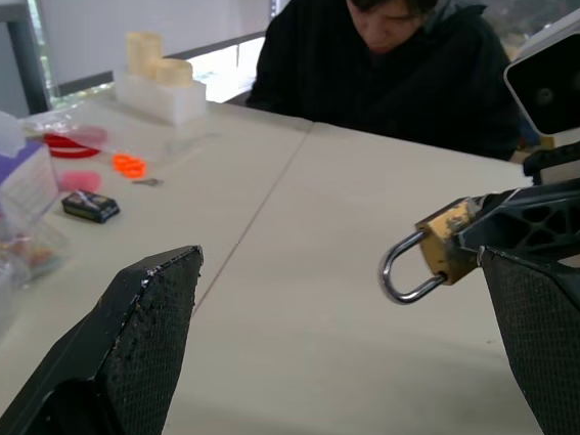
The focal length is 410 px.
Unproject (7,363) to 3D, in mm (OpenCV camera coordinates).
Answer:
(-177, 92, 255)

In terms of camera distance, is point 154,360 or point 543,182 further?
point 543,182

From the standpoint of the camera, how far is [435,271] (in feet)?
0.404

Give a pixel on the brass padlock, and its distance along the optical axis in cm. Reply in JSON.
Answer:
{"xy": [441, 250], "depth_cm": 11.9}

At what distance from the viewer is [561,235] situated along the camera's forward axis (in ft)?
0.414

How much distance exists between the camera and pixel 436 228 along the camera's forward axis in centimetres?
12.0

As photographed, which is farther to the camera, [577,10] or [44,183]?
[44,183]

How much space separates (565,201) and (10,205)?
0.356m

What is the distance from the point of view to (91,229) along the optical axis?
1.250 ft

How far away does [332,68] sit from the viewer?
77.5 cm

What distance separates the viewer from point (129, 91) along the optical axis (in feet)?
2.114

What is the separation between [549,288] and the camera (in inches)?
2.81

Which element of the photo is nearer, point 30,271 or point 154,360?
point 154,360

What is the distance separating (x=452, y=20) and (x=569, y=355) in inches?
31.69

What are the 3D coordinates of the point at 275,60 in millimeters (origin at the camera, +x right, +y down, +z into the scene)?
(-28, -309, 808)

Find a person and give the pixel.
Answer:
[395,63]

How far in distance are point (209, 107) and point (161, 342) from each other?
2.345 ft

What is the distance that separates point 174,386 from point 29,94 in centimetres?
105.9

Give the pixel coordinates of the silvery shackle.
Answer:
(404, 279)

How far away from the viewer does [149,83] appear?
62.0 centimetres
